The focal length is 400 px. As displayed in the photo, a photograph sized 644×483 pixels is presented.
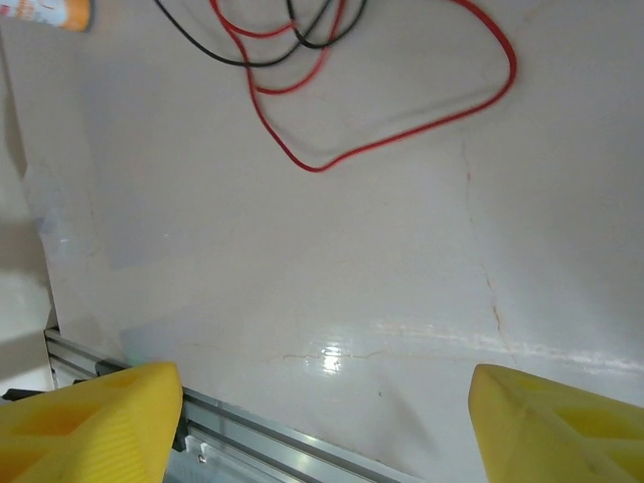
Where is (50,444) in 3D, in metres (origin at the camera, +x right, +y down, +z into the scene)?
(-0.040, 0.030, 0.059)

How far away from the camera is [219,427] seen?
15.52 inches

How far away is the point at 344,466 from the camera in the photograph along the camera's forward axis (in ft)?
0.972

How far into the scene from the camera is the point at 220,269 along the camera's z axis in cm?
34.8

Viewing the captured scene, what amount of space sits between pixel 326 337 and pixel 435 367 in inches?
3.21

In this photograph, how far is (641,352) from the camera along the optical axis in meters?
0.174

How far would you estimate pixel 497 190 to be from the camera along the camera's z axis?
0.656ft

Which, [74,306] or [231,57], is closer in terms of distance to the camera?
[231,57]

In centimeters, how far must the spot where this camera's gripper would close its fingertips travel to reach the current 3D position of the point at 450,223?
14.9

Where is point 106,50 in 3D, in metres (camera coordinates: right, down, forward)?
(-0.223, -0.198, 0.407)

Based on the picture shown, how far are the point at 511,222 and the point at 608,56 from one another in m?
0.080

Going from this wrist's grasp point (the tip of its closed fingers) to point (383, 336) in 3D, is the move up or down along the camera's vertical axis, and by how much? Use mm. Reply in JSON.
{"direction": "down", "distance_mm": 28}

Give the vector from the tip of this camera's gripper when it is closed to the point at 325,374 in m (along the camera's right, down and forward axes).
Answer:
(0.003, 0.065, 0.200)

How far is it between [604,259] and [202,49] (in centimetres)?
30.5

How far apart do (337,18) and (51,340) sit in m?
0.706

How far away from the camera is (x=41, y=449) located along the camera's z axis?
5.8 centimetres

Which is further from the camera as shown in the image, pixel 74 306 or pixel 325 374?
pixel 74 306

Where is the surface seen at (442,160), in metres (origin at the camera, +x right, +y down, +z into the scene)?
(0.066, -0.044, 0.215)

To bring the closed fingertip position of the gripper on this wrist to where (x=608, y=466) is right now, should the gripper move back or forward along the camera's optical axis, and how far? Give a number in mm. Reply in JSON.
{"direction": "back", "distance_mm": 39}

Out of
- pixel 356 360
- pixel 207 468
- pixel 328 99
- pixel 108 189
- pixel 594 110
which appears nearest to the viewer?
pixel 594 110

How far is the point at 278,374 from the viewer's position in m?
0.326

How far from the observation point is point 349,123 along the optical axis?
246mm

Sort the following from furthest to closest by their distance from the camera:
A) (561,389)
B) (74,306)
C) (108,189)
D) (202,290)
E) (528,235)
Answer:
(74,306) > (108,189) > (202,290) > (528,235) > (561,389)

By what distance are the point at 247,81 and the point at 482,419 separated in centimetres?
27.4

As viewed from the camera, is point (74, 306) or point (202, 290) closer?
point (202, 290)

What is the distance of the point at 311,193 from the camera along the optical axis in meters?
0.273

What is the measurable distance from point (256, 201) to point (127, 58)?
0.219 metres
